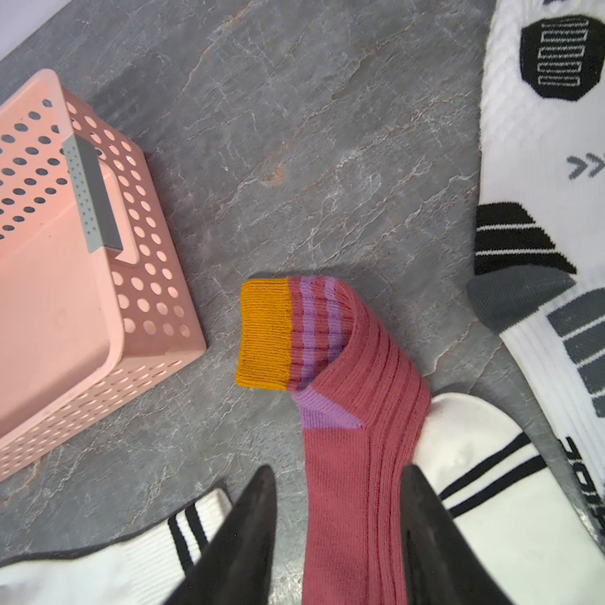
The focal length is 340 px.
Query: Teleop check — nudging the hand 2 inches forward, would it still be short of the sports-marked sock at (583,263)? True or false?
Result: true
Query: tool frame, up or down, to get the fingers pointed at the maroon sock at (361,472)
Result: down
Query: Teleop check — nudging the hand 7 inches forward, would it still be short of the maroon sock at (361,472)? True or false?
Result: false
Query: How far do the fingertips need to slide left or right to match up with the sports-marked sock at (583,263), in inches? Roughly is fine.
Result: right 5 inches
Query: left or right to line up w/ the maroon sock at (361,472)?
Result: right
